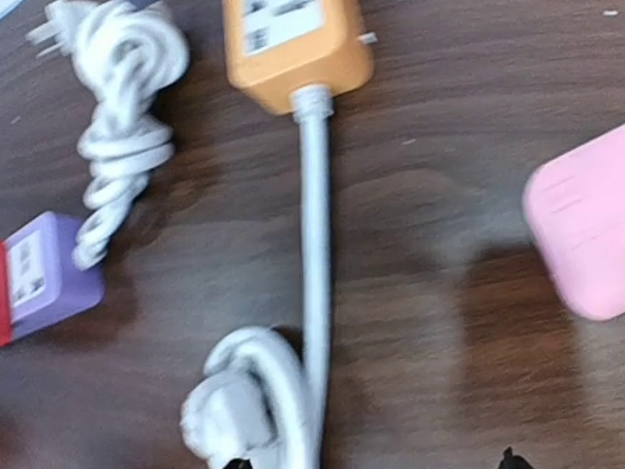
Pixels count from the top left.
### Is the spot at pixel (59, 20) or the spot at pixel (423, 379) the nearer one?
the spot at pixel (423, 379)

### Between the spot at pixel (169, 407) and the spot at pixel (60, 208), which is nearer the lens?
the spot at pixel (169, 407)

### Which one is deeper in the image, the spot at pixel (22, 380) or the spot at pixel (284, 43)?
the spot at pixel (22, 380)

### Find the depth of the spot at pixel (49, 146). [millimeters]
around 284 mm

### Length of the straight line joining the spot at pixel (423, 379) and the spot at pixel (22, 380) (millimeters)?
around 263 mm

